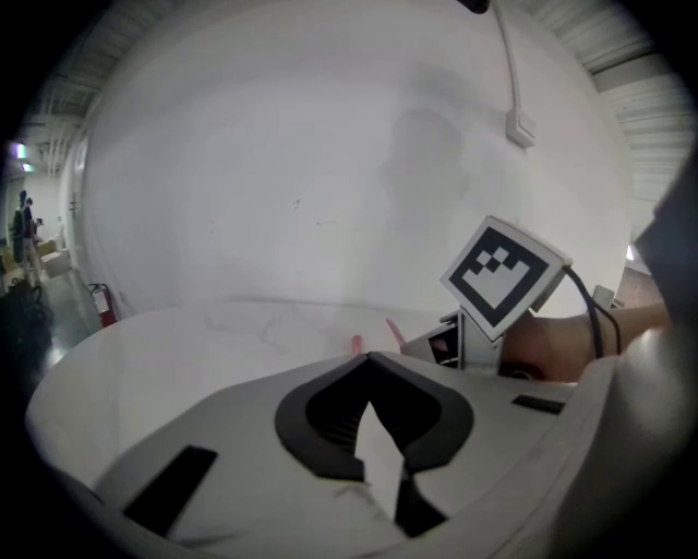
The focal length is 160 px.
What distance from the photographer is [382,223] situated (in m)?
0.348

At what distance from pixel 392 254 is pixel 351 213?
13.0 cm

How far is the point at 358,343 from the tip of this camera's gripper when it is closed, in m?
0.169

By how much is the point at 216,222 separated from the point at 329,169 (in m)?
0.292

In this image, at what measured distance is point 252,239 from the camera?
333 millimetres

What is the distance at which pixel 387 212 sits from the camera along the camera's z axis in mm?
340

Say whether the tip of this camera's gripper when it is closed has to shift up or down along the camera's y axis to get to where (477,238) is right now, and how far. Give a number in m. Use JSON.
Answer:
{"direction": "up", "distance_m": 0.082}

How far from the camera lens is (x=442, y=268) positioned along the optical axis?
38.6 centimetres

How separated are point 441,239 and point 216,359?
0.475 m

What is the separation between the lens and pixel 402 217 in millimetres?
344

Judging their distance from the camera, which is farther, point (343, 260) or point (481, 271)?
point (343, 260)

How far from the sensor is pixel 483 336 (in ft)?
0.290

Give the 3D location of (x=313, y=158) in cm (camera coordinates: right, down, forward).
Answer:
(-8.7, -24.1, 29.3)

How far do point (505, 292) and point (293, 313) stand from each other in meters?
0.315

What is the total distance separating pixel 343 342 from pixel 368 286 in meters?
0.157

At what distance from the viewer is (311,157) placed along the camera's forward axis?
293 millimetres

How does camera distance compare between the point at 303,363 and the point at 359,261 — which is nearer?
the point at 303,363

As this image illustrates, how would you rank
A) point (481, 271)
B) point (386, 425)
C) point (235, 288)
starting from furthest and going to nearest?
point (235, 288) → point (481, 271) → point (386, 425)

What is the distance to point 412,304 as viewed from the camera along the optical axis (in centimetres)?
40.4

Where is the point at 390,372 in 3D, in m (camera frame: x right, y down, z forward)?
(0.018, 0.049, 0.075)

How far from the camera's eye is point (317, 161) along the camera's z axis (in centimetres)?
29.6

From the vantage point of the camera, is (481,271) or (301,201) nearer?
(481,271)

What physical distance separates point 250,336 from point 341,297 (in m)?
0.214

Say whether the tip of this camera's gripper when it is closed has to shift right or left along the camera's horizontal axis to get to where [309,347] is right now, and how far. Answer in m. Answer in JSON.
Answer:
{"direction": "left", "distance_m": 0.078}

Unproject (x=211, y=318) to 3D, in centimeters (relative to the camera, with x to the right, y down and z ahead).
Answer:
(-24.7, 7.4, 22.4)

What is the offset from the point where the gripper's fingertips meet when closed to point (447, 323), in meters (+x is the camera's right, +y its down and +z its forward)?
(0.070, -0.012, 0.015)

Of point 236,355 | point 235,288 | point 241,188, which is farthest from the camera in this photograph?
point 235,288
